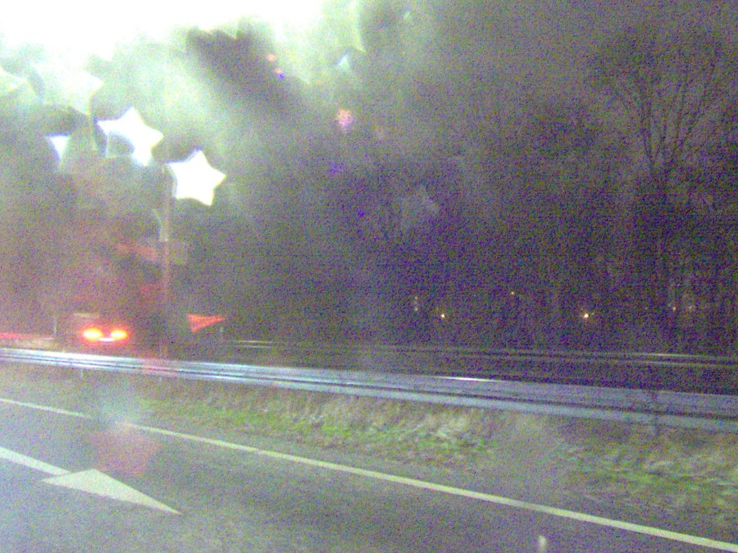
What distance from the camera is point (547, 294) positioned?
24.2 m

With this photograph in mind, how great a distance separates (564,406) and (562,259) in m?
16.9

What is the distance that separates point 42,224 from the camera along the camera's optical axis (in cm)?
5274

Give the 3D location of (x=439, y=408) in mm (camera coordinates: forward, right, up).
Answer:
(8211, 865, -1555)

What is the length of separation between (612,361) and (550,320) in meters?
7.23

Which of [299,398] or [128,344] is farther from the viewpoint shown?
[128,344]

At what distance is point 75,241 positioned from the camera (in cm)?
4378

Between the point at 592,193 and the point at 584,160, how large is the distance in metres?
1.87

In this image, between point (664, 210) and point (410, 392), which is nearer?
point (410, 392)

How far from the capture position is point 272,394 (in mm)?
10547

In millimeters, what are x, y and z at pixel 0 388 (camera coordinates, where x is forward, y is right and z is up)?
(14611, -7592, -2273)

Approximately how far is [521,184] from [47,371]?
57.4 feet

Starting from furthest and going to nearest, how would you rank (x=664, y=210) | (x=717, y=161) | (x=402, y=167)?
(x=402, y=167) → (x=717, y=161) → (x=664, y=210)

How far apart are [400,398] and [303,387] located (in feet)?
5.55

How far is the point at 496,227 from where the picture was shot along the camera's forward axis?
2238cm

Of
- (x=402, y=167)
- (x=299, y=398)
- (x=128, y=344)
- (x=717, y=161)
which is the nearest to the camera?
(x=299, y=398)

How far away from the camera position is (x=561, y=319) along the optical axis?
2175 cm

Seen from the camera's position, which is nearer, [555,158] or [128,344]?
[555,158]

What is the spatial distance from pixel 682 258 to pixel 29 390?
134ft

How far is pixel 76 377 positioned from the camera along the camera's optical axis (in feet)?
49.1

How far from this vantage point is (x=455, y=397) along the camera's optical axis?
23.9 feet

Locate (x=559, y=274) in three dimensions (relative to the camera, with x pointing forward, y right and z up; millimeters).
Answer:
(23656, 6707, 68)

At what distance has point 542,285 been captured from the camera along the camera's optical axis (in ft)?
80.0
